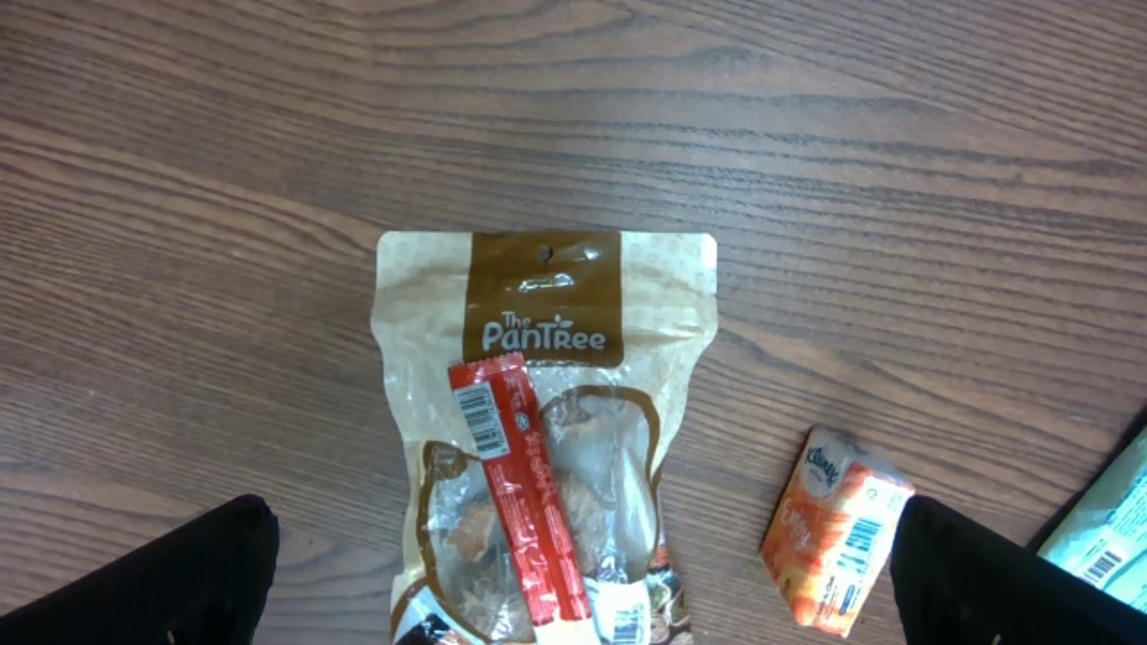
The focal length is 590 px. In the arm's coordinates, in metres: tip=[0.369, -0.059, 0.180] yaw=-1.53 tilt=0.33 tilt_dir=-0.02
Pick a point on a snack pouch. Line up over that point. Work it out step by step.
Snack pouch: at (595, 301)
Spot straight below the gripper: (566, 353)
Gap right in the image ≈ 0.013 m
Gap up in the image ≈ 0.021 m
Image right, in the arm's axes = (cos(yaw), sin(yaw)) = (cos(-1.53), sin(-1.53)) = (0.041, -0.999)
Image up, in the arm's axes = (-sin(yaw), cos(yaw)) = (0.999, 0.041)
Move = gap right × image right + gap up × image up = 0.013 × (0.041, -0.999) + 0.021 × (0.999, 0.041) = (0.022, -0.012) m
New position = tip + move = (0.369, -0.059) + (0.022, -0.012) = (0.391, -0.071) m
Distance to move = √(0.022² + (-0.012)²) = 0.025 m
Already lined up (within 0.02 m)? 0.025 ≥ 0.02, so no
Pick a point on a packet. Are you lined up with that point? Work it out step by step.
Packet: at (827, 547)
Spot straight below the gripper: (566, 353)
Gap right in the image ≈ 0.110 m
Gap up in the image ≈ -0.079 m
Image right, in the arm's axes = (cos(yaw), sin(yaw)) = (cos(-1.53), sin(-1.53)) = (0.041, -0.999)
Image up, in the arm's axes = (-sin(yaw), cos(yaw)) = (0.999, 0.041)
Move = gap right × image right + gap up × image up = 0.110 × (0.041, -0.999) + (-0.079) × (0.999, 0.041) = (-0.074, -0.113) m
New position = tip + move = (0.369, -0.059) + (-0.074, -0.113) = (0.295, -0.172) m
Distance to move = √((-0.074)² + (-0.113)²) = 0.135 m
Lined up (within 0.02 m)? 0.135 ≥ 0.02, so no
